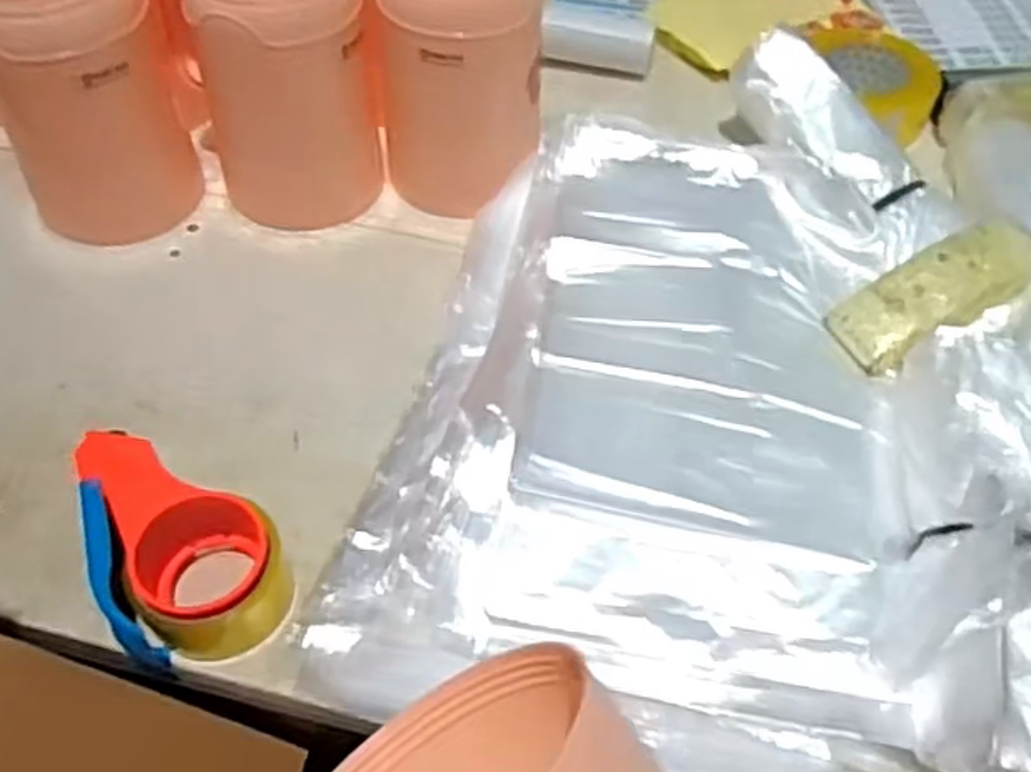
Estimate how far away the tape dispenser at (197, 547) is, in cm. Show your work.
Edges: (146, 438), (146, 663)
True span ≈ 14.0 cm
Span in the image = 663 - 438 = 225 px
Focal length ≈ 960 px
Distance from the camera = focal length · true span / span in the image = 960 · 14.0 / 225 = 59.7 cm
